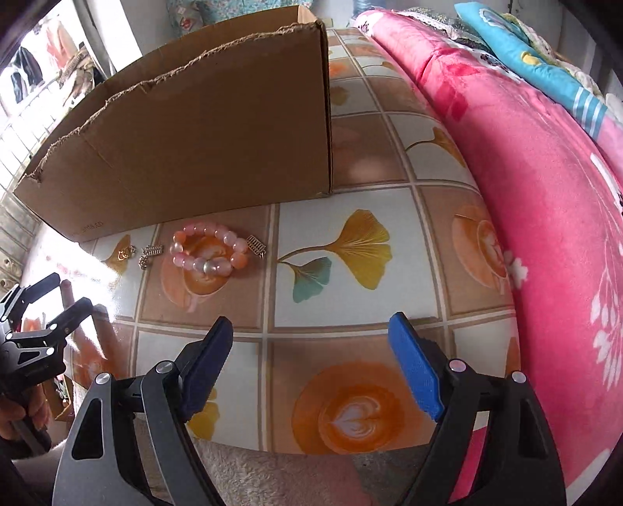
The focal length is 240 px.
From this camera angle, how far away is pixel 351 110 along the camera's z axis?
20.5 centimetres

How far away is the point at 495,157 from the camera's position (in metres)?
0.163

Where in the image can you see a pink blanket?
(526,174)

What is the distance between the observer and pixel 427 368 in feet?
0.233

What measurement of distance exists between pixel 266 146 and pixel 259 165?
0.60 inches

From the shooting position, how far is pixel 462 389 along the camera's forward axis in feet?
0.186

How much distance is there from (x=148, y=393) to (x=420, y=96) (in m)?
0.347

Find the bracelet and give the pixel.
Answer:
[210,249]

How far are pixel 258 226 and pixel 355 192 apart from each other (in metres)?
0.071

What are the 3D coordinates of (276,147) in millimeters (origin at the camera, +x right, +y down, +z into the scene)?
(-17, -59, 118)

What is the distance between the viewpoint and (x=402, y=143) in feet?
0.572

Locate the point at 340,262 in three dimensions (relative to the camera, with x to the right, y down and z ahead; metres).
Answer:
(0.019, 0.003, 0.139)

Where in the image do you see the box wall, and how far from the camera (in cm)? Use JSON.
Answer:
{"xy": [194, 127], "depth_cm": 9.8}

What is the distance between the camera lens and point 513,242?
0.485 ft

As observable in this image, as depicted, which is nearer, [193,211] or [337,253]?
[337,253]

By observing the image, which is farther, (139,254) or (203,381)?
(139,254)

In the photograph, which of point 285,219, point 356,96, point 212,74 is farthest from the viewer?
point 356,96

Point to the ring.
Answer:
(124, 253)

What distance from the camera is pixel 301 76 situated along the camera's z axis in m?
0.081

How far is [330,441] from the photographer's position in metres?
0.096

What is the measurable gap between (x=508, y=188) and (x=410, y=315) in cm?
15.7
